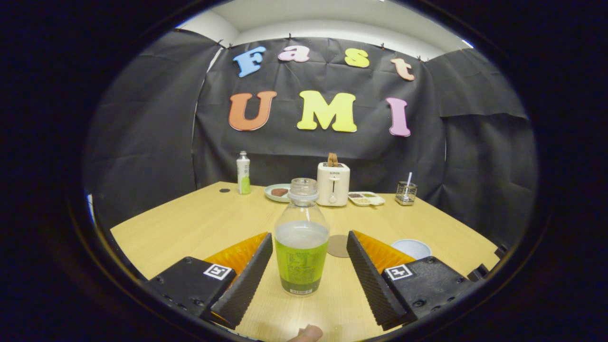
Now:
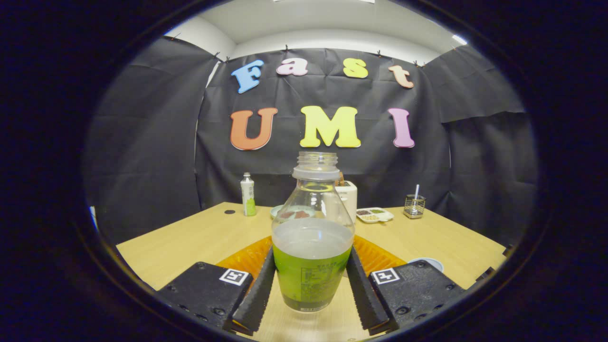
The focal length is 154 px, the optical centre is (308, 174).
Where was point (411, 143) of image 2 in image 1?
[407, 132]
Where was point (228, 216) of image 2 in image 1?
[223, 194]
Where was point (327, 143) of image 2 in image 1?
[324, 127]
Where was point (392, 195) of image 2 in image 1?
[385, 181]
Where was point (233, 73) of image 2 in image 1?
[235, 58]
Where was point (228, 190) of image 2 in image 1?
[224, 169]
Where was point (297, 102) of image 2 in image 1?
[296, 86]
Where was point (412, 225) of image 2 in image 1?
[403, 212]
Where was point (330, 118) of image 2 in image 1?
[328, 102]
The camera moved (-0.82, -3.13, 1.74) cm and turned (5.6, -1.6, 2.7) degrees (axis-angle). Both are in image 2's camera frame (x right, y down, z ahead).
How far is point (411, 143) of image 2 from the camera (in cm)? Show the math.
In image 1: (407, 132)
Lens distortion: too large to triangulate
Depth by eye ≈ 77.1 cm
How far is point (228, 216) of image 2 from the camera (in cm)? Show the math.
In image 1: (223, 194)
Lens distortion: too large to triangulate
Depth by eye ≈ 58.1 cm
